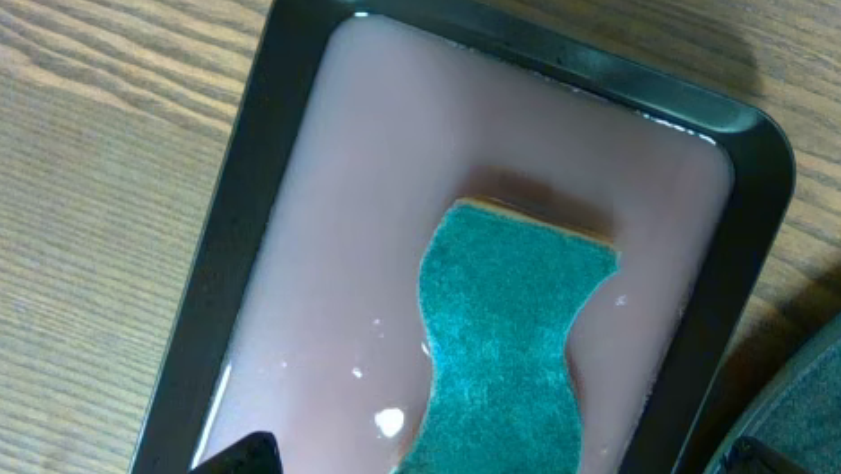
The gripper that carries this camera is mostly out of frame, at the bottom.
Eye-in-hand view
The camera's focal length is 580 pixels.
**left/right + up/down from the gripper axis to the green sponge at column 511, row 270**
0.004 metres right and 0.024 metres down

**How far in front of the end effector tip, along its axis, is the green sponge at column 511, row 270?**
roughly 0.117 metres

